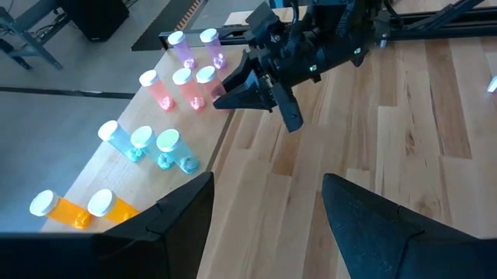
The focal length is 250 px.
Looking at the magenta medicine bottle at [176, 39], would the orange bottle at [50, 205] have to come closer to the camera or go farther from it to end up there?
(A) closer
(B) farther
B
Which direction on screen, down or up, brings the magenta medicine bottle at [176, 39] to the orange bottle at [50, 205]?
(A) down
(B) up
A
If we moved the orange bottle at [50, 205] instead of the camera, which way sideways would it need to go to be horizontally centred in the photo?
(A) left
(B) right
B
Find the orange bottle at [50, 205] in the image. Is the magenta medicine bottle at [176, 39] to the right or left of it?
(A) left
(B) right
B
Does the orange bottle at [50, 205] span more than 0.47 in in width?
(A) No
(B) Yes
B
